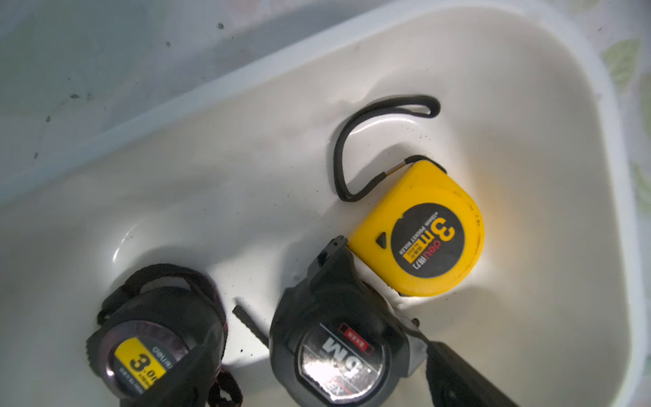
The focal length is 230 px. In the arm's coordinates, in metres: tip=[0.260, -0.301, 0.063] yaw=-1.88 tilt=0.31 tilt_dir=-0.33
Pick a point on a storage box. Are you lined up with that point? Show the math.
Storage box: at (528, 88)
Spot straight below the gripper: (318, 347)
Offset right in the picture ≈ 0.074 m
Offset up in the picture ≈ 0.095 m
Picture right, in the arm's axes = (cos(yaw), sin(yaw)) = (cos(-1.88), sin(-1.88)) = (-0.304, -0.953)
Picture up, in the arm's axes = (-sin(yaw), cos(yaw)) = (0.953, -0.304)
Move = offset right × picture right + offset up × picture up = 0.074 × (-0.304, -0.953) + 0.095 × (0.953, -0.304) = (0.068, -0.099) m
Target = tip + move = (0.260, -0.301) + (0.068, -0.099) = (0.328, -0.400) m
Distance to move = √(0.068² + (-0.099)²) = 0.120 m
Lined up (within 0.02 m)? 0.120 ≥ 0.02, so no
